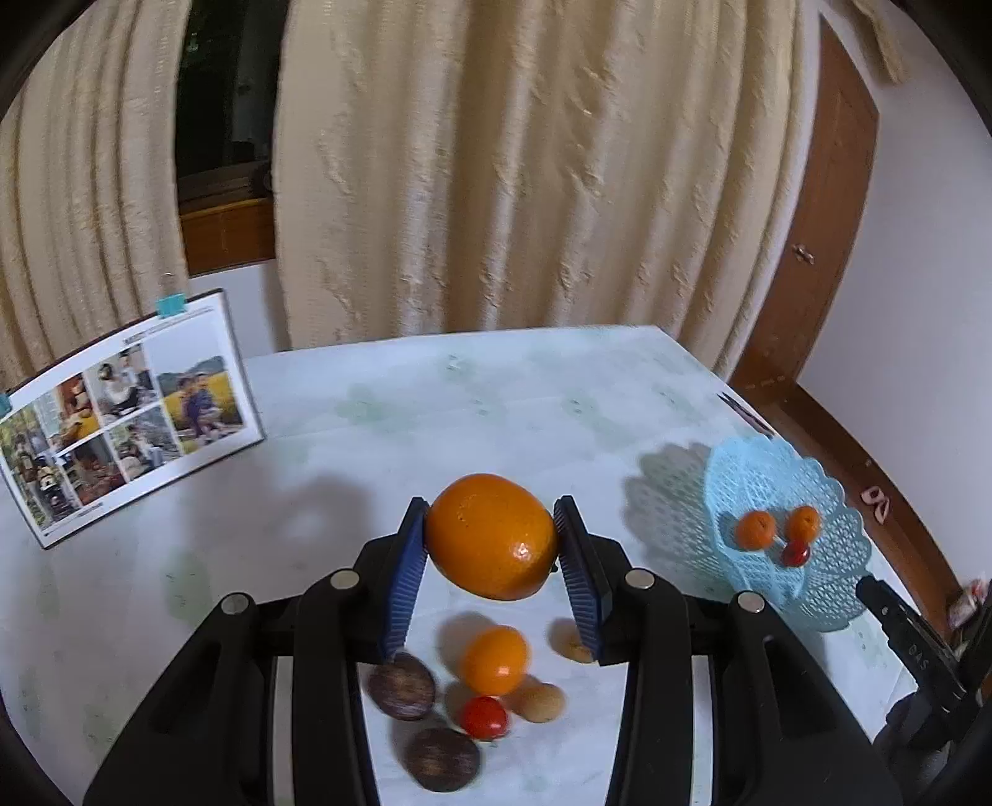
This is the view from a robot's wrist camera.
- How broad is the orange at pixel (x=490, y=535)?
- 0.039 m
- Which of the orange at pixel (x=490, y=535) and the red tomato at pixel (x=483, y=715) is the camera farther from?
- the red tomato
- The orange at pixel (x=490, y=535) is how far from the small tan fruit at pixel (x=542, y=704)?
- 0.144 m
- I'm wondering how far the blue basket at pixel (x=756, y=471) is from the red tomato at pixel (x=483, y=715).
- 0.332 m
